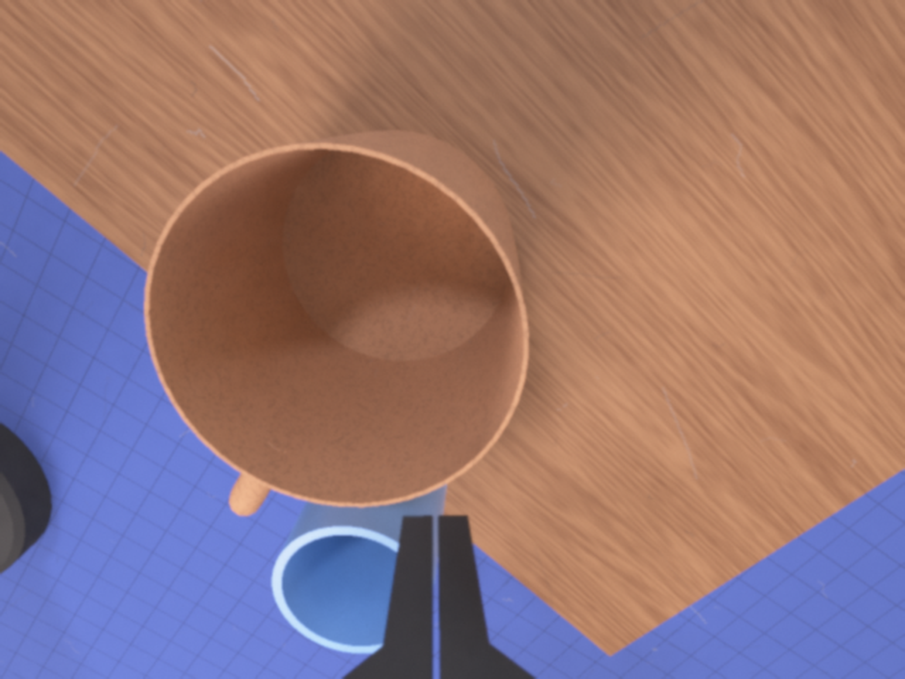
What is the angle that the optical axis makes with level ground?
About 68°

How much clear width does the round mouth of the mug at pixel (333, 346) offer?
About 0.09 m

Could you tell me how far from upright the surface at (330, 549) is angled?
About 0°

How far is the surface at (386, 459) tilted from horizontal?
About 90°

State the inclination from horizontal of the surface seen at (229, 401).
About 90°

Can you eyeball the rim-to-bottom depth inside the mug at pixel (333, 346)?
About 0.09 m

